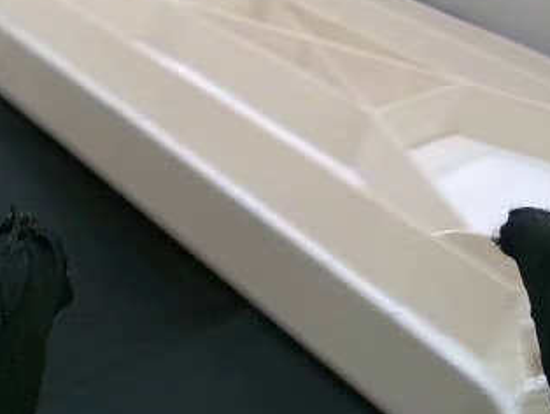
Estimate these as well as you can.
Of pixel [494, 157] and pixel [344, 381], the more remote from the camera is pixel [494, 157].
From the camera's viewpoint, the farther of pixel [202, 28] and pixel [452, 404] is pixel [202, 28].
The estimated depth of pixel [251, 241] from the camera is 25 centimeters.
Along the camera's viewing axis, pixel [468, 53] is 49 centimeters out.
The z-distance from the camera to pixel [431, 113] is 40 centimeters.
